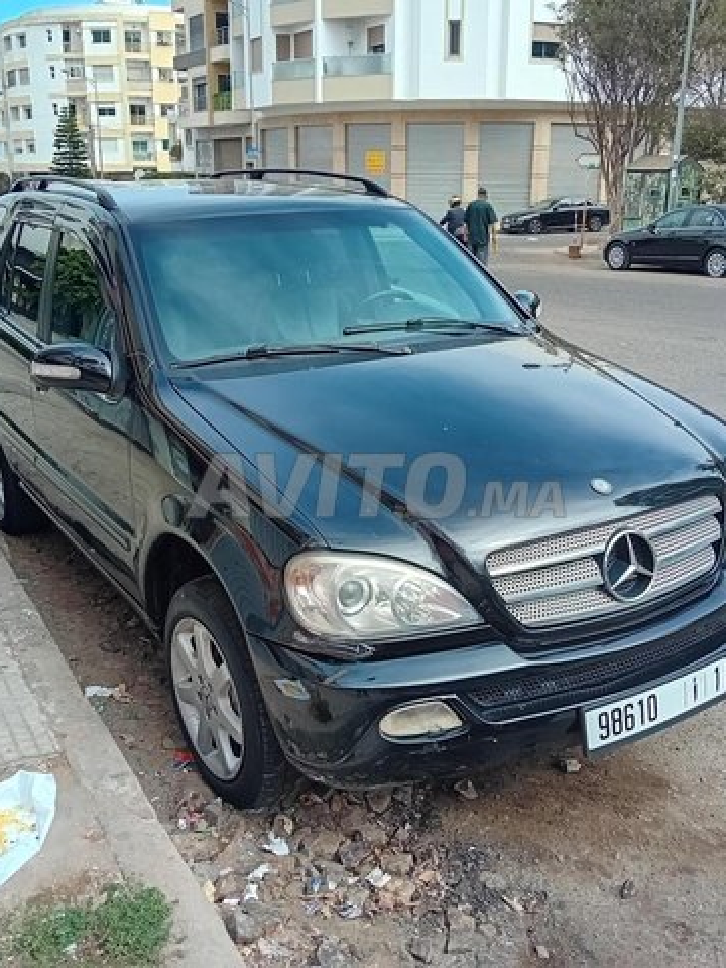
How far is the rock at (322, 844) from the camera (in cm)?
305.3
